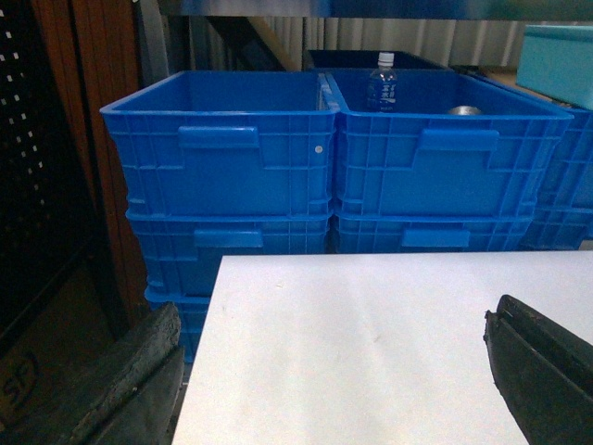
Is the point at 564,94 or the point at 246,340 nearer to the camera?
the point at 246,340

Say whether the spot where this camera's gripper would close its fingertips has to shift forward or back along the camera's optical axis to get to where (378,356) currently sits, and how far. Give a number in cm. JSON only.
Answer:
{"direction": "forward", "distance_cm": 30.9}

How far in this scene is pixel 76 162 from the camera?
895mm

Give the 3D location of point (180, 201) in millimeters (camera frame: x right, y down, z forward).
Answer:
(-182, -44, 545)

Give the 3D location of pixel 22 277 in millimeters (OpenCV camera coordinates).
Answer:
(-585, 94, 772)

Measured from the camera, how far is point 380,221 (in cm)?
57.8

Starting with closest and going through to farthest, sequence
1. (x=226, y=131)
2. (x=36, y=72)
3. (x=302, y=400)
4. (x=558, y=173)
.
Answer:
1. (x=302, y=400)
2. (x=226, y=131)
3. (x=558, y=173)
4. (x=36, y=72)

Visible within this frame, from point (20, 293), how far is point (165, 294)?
1.208 feet

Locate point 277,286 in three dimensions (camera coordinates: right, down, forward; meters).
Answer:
(-0.038, 0.074, 0.512)

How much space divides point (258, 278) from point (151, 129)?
0.244 metres

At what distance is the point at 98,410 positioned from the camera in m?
0.071

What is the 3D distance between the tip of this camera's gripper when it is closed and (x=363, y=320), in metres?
0.374

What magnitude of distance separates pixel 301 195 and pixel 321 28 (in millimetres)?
1600

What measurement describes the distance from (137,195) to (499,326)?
53.5cm

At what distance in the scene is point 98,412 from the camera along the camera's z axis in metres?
0.071

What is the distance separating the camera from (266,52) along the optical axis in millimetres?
1256

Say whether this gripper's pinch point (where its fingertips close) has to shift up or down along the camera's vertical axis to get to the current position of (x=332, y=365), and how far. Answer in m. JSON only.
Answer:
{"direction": "down", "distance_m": 0.119}

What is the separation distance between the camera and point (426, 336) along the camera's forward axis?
435 mm

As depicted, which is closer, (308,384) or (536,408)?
(536,408)

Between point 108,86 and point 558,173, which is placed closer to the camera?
point 558,173

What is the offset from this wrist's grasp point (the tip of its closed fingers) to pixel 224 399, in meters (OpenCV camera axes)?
(-0.087, 0.139, 0.260)

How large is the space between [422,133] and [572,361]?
1.514ft

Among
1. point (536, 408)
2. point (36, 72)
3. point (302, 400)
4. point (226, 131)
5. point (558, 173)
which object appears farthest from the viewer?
point (36, 72)

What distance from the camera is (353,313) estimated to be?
0.469 meters

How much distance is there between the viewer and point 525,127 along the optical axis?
505 millimetres

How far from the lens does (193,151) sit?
504 mm

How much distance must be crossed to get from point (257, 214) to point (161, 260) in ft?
0.583
